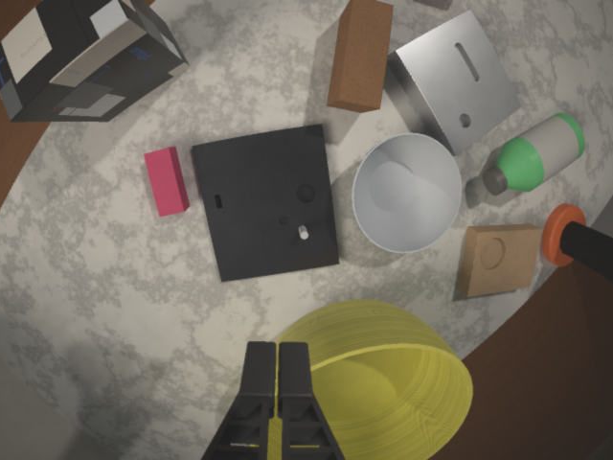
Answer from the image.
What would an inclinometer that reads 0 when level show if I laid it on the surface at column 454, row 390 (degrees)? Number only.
88
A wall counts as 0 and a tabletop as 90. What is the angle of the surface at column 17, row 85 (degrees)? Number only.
90
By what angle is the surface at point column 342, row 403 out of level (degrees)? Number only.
0
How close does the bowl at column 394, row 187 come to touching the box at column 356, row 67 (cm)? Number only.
3
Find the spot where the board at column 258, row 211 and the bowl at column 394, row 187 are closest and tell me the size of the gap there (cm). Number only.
3
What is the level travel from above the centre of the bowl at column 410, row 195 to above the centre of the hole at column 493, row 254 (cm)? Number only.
15
